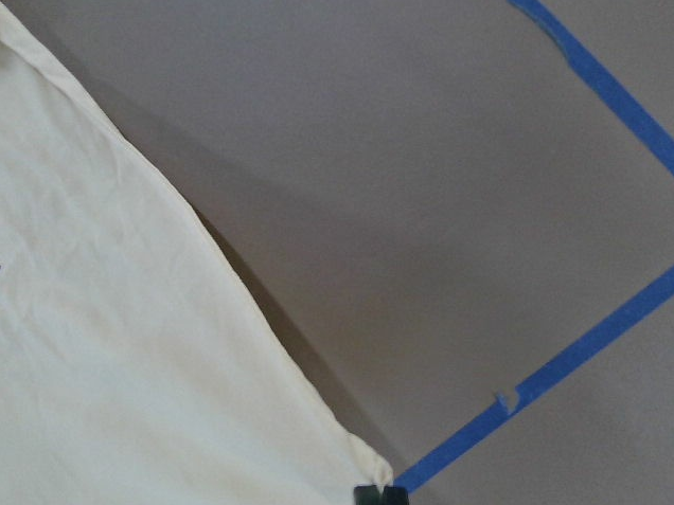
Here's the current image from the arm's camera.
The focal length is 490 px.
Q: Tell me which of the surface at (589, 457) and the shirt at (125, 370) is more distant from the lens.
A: the shirt at (125, 370)
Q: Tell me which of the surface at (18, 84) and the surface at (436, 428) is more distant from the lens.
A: the surface at (18, 84)
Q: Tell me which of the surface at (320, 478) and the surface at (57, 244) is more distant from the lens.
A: the surface at (57, 244)
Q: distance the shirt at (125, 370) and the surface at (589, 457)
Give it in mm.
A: 240 mm
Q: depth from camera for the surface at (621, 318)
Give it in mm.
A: 222 mm
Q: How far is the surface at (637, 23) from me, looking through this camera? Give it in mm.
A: 215 mm
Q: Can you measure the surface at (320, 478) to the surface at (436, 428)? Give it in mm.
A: 72 mm
